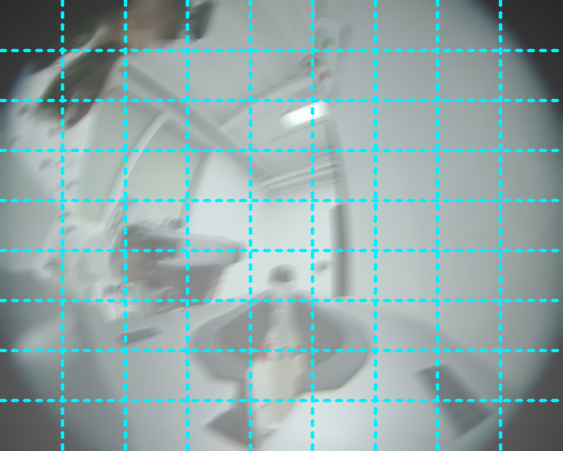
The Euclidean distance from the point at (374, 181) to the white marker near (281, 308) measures 19 centimetres.
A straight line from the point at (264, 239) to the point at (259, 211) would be 58 centimetres long.
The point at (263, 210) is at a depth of 279 centimetres.
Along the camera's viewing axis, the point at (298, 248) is 254 centimetres out.
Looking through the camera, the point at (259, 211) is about 266 centimetres away.
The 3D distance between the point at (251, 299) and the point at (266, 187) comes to 283 centimetres.
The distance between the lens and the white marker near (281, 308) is 9 centimetres.
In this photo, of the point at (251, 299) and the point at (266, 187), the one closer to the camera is the point at (251, 299).
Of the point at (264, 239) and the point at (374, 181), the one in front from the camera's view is the point at (374, 181).
